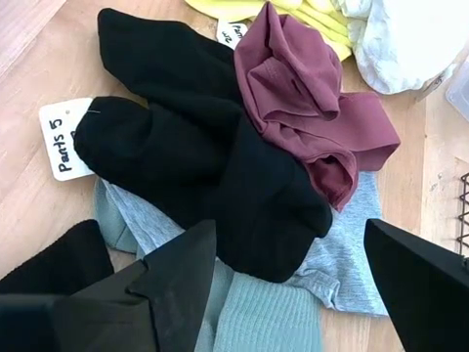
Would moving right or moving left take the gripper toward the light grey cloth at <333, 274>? Right.
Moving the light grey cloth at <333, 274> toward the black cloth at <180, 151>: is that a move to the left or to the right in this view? Left.
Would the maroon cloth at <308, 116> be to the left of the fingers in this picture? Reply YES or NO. NO.
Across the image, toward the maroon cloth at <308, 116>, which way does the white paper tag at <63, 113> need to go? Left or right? Right.
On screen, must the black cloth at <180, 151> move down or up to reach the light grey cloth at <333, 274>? Down.
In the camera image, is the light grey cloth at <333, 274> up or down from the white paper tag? Down.
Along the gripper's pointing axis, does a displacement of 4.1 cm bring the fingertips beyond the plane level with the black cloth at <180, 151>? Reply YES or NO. NO.
